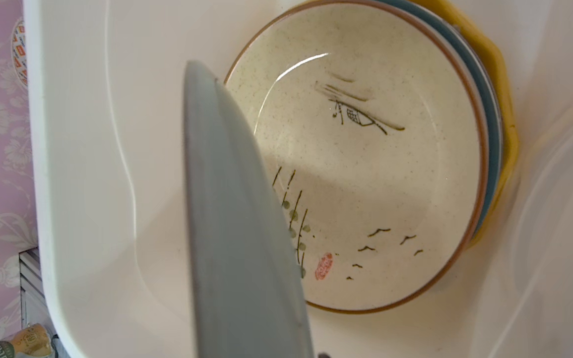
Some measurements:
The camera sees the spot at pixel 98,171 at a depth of 7.6 inches.
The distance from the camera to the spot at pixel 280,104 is 9.1 inches.
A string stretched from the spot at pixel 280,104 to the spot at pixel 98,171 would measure 4.6 inches.
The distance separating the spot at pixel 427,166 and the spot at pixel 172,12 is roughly 6.8 inches.
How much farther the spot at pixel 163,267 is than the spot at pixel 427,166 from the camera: 1.8 inches.
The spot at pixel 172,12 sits 8.1 inches from the camera.
